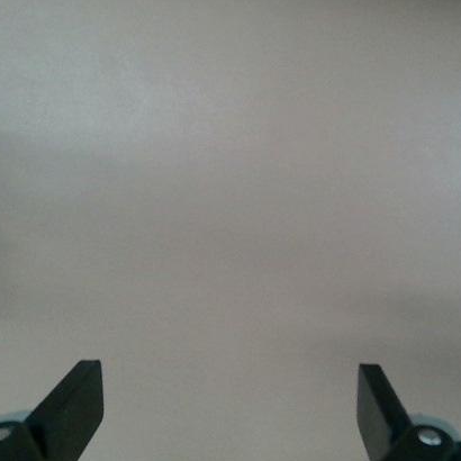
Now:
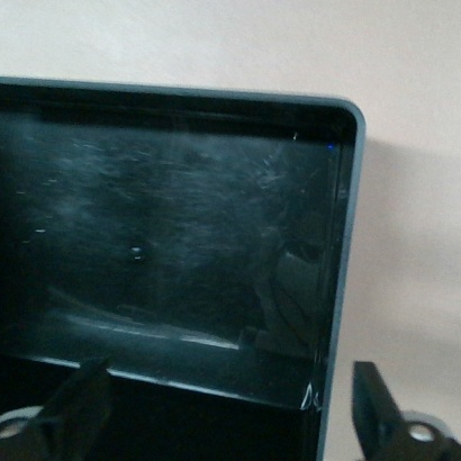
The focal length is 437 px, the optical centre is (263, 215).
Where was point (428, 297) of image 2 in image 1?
[397, 232]
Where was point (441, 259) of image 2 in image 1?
[401, 210]
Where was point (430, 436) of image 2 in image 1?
on the gripper
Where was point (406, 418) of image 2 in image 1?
on the gripper
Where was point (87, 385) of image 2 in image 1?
on the gripper
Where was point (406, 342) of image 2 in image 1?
[388, 259]
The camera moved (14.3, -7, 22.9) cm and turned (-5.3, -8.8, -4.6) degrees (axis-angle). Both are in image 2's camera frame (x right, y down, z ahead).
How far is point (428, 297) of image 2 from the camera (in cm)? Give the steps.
Match in image 1: (397, 232)
Lens distortion: small
With the camera's turn undone = (397, 232) rotated by (5.3, 8.8, 4.6) degrees = (474, 205)
Shift in y = 205 - 297 = -92 px
Pixels from centre = 205 - 215 = -10 px
Depth = (focal length * move down - pixels from centre * move ahead) / shift = (437 * (-7) - (-10) * 22.9) / (-92) = (-3059 - (-229)) / (-92) = -2830 / (-92) = 30.8 cm
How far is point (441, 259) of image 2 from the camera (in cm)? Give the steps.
Match in image 1: (401, 210)
Lens distortion: small
With the camera's turn undone = (401, 210) rotated by (5.3, 8.8, 4.6) degrees = (482, 182)
Shift in y = 182 - 259 = -77 px
Pixels from centre = 182 - 215 = -33 px
Depth = (focal length * move down - pixels from centre * move ahead) / shift = (437 * (-7) - (-33) * 22.9) / (-77) = (-3059 - (-755.7)) / (-77) = -2303.3 / (-77) = 29.9 cm
